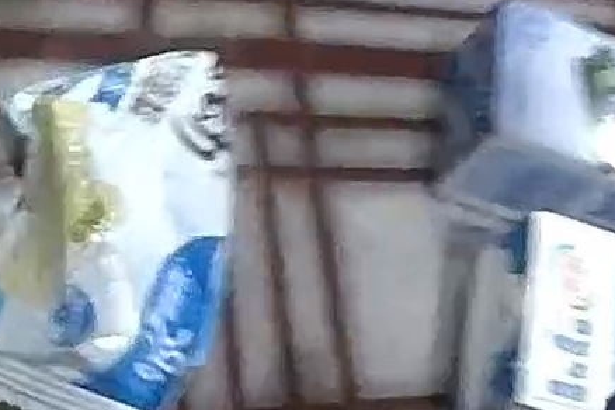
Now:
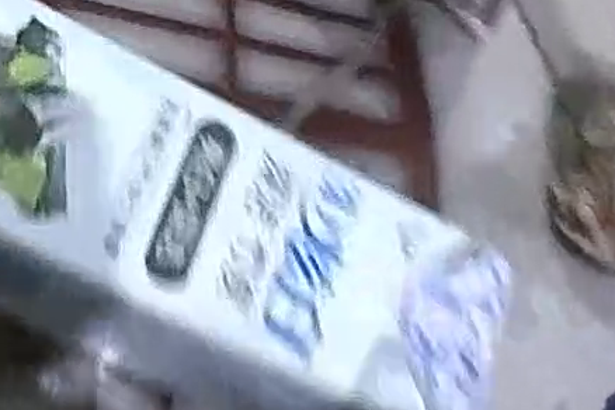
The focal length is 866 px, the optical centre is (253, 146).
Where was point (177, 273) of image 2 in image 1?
out of view
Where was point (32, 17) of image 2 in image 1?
[595, 43]
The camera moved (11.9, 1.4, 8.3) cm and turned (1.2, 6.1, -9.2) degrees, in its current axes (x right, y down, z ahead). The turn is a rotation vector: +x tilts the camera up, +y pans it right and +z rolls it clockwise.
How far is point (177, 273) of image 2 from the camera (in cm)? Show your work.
Match in image 1: out of view, so can't triangulate
Estimated depth ~ 15.4 cm
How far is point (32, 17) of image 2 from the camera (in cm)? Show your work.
Match in image 1: (595, 43)
Lens distortion: too large to triangulate
Estimated depth ~ 16.1 cm
